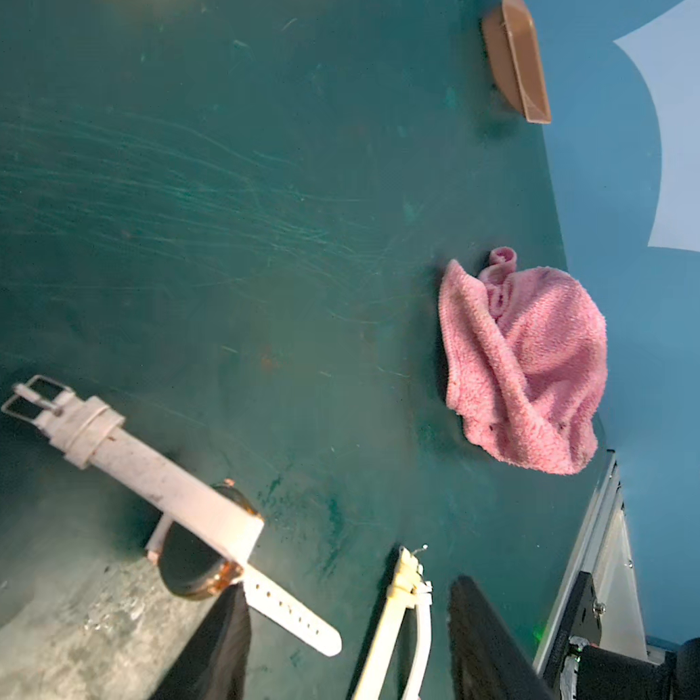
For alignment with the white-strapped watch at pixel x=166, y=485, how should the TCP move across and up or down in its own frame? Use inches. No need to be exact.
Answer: Left 2 inches, then up 0 inches.
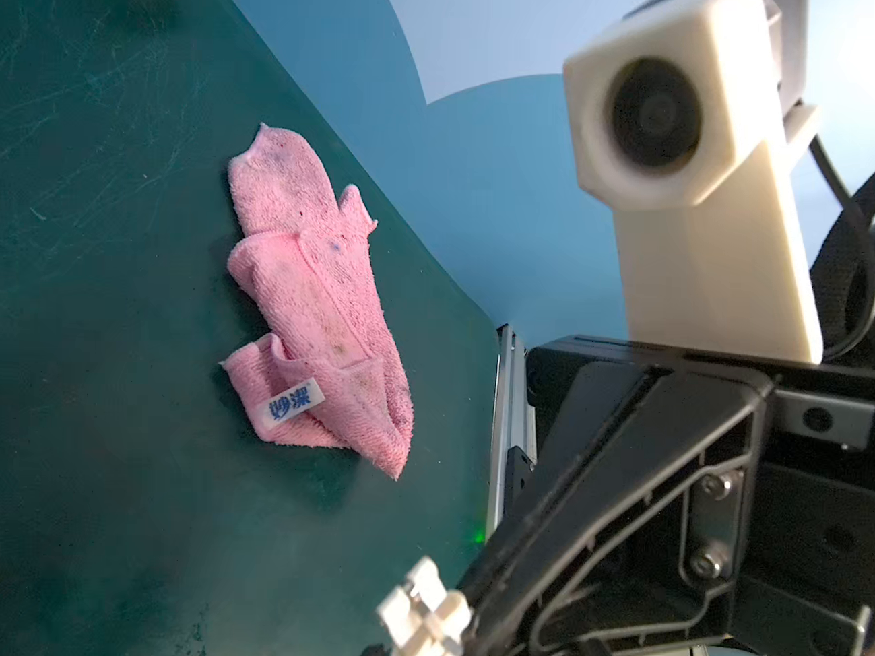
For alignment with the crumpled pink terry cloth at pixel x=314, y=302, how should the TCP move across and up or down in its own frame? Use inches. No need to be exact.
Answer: Left 4 inches, then up 0 inches.
